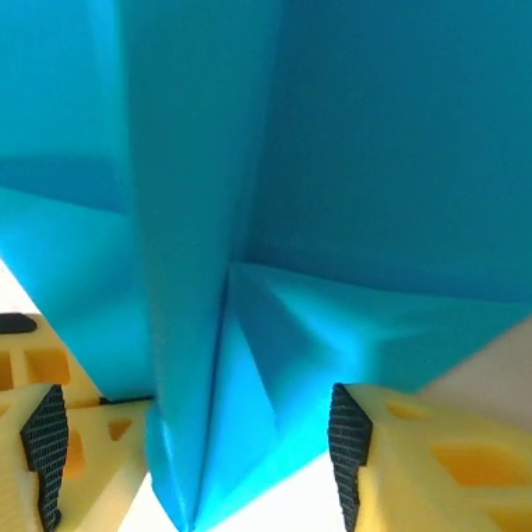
<question>gripper to the paper plane at x=307, y=113: go left or go right? Tell me briefly.</question>
<answer>Right, no doubt.</answer>
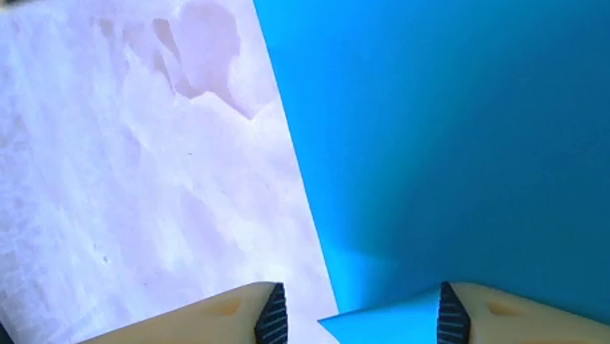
<question>gripper to the paper at x=536, y=24: go left or go right? Tell me briefly.</question>
<answer>Right, no doubt.</answer>
